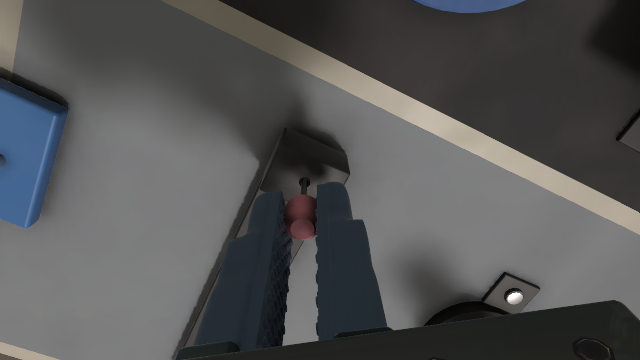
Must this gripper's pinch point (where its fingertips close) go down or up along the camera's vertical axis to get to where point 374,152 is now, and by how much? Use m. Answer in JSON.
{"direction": "up", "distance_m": 0.024}

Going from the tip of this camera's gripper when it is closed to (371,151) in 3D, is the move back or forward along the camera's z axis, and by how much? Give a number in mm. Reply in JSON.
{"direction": "forward", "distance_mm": 36}

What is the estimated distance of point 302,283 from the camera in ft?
0.72

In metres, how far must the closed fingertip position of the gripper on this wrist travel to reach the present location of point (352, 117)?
0.05

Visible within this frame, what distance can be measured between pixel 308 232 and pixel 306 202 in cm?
1.1

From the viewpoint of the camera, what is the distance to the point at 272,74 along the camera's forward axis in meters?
0.17

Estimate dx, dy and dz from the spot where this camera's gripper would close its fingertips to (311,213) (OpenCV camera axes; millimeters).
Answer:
(3, 0, -15)

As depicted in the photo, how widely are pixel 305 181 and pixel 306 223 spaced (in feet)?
0.12

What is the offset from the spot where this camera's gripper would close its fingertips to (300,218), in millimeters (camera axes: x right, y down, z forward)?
(-1, 2, -17)

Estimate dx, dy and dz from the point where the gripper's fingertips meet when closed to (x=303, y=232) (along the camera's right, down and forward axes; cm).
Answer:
(0.0, 0.7, -1.5)

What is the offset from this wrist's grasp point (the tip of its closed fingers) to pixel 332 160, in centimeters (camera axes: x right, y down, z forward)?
(1.1, -2.0, 2.0)

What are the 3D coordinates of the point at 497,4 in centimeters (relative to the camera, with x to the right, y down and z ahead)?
(6.6, -6.5, 15.0)

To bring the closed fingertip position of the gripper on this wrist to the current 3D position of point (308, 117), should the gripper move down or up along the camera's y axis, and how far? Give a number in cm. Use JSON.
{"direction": "up", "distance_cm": 3.9}

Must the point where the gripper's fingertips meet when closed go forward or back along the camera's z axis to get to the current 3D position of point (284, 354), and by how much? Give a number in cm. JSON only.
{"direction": "back", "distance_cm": 9.0}

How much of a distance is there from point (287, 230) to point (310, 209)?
0.036ft

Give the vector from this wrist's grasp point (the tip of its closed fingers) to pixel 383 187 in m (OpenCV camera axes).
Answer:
(0.037, -0.008, 0.044)

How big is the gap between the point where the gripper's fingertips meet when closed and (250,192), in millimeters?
53

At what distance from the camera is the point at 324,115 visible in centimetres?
18.0

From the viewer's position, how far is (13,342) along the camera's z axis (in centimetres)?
23.8

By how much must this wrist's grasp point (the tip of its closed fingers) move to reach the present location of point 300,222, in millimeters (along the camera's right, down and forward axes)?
(-1, 3, -17)
